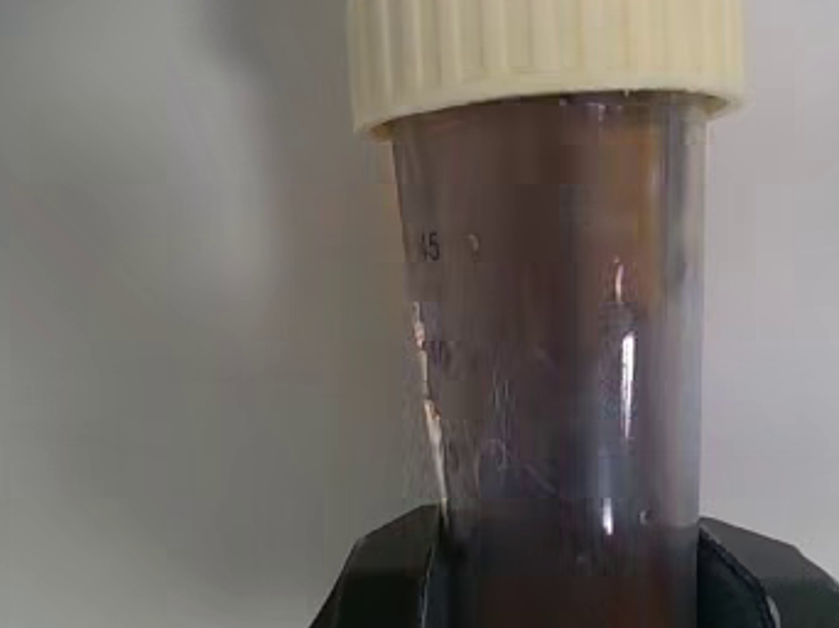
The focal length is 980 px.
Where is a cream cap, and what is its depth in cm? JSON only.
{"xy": [597, 6], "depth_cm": 6.9}
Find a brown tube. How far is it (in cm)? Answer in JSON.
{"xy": [548, 212], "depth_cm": 7.4}
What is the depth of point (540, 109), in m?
0.072
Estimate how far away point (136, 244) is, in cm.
10.8
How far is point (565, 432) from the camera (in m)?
0.078
